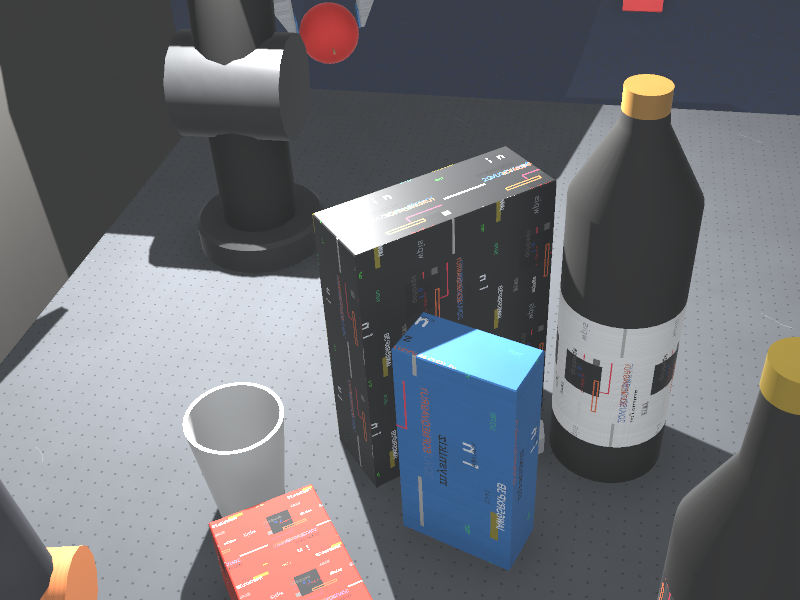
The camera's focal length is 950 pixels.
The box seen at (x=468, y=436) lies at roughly 24.1 in from the camera.
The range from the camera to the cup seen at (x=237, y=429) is 28.4 in.
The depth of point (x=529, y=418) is 23.9 in.
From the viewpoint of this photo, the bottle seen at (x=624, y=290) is 24.4 in away.
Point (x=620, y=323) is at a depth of 25.0 in.
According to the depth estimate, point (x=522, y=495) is 25.5 in from the camera.
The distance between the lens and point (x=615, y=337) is 25.4 in.
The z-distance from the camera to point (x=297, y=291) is 37.1 in.
